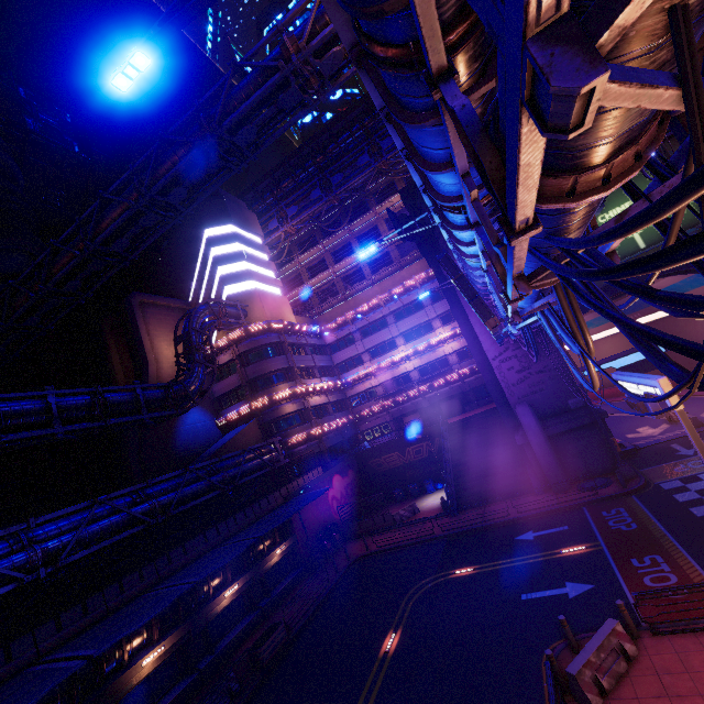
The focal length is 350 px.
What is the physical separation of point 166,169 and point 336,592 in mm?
26583

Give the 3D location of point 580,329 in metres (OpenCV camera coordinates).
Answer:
(5.82, -0.57, 8.97)

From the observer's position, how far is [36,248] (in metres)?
31.0

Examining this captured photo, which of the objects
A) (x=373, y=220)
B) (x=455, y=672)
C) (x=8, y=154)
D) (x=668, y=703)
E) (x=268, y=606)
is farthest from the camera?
(x=373, y=220)

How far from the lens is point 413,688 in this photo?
12.9 m

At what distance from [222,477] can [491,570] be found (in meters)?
16.4

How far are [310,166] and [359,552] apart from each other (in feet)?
160

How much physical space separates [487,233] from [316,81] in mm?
14517

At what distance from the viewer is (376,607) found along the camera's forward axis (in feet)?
62.8

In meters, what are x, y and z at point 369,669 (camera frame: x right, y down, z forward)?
(0.71, 13.27, 14.72)

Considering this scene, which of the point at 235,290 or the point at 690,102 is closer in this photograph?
the point at 690,102

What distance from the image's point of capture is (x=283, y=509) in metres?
24.5

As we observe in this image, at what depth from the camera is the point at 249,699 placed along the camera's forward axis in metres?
15.9

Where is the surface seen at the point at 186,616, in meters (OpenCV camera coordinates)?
(-9.10, 14.54, 19.34)

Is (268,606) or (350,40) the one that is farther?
(268,606)

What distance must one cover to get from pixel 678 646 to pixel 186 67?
82.6 metres

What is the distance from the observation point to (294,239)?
58750 millimetres

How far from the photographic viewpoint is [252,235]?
149 feet

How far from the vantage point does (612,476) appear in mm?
23000

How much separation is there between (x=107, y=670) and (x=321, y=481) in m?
19.9

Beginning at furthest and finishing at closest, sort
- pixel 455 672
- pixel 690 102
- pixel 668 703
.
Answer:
pixel 455 672 > pixel 668 703 > pixel 690 102

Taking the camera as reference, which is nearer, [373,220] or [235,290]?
[235,290]

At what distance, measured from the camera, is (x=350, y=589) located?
22.5m
